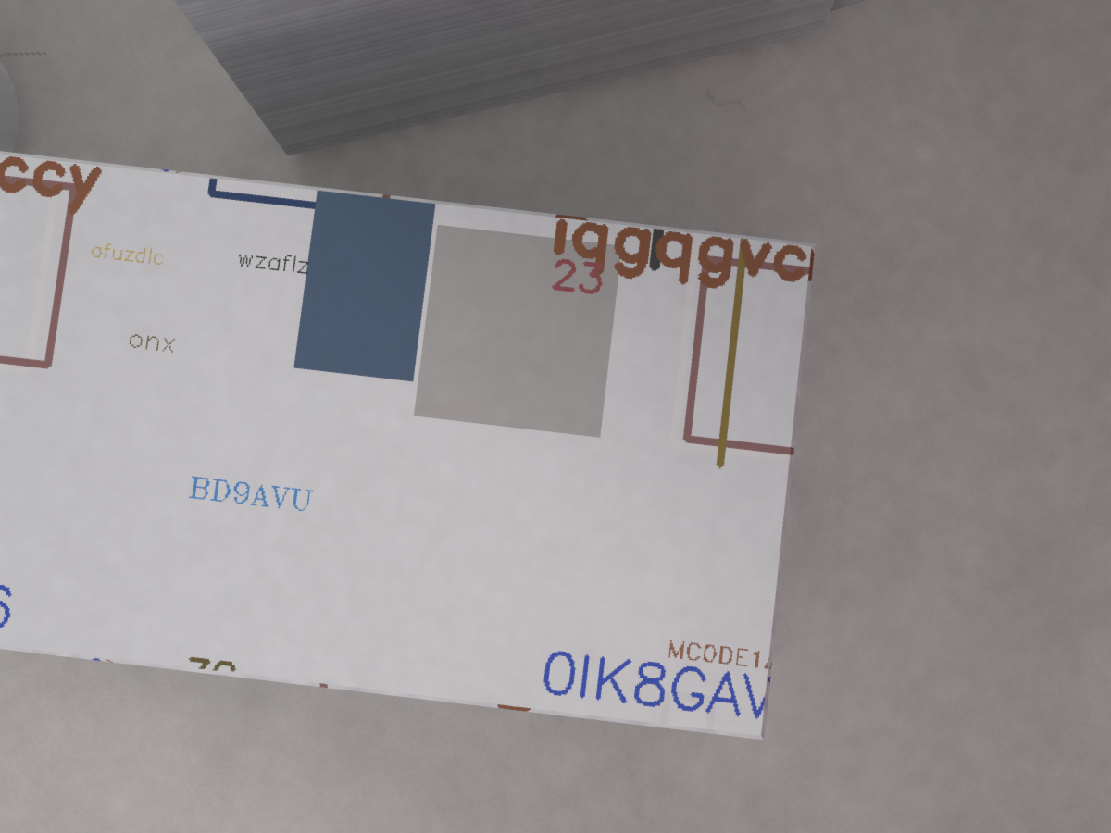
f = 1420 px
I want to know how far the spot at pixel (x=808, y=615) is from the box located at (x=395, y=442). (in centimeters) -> roughly 13.6 cm
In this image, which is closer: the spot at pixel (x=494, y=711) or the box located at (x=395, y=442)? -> the box located at (x=395, y=442)
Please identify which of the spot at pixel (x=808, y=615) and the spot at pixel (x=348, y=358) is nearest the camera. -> the spot at pixel (x=348, y=358)
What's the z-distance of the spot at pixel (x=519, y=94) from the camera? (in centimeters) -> roughly 35.9 cm
